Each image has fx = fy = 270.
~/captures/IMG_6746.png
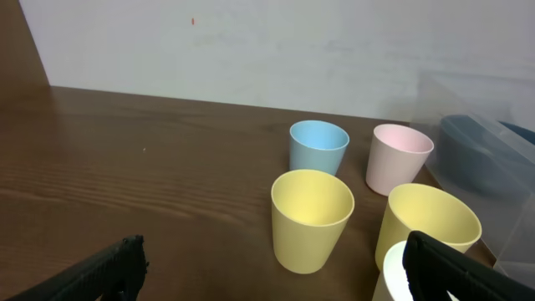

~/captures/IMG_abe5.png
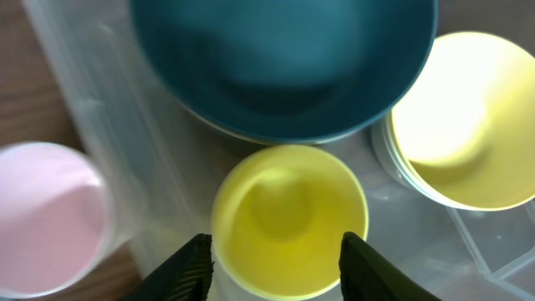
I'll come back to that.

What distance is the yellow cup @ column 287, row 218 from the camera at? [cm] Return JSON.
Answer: {"answer_cm": 19.6}
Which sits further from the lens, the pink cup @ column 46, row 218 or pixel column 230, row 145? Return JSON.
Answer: {"answer": "pixel column 230, row 145"}
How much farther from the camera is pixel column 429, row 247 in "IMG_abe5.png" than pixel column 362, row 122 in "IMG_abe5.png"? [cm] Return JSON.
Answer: {"answer_cm": 9.4}
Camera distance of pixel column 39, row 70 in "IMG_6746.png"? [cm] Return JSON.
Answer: {"answer_cm": 59.0}
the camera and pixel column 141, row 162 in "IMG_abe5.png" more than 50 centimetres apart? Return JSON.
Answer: {"answer": false}
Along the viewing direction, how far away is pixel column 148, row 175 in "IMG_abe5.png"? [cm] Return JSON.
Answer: {"answer_cm": 22.3}
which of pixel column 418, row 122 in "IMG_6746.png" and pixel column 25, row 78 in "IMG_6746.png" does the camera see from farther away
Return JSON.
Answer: {"answer": "pixel column 25, row 78 in \"IMG_6746.png\""}
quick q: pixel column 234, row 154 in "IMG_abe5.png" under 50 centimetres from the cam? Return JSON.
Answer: {"answer": true}
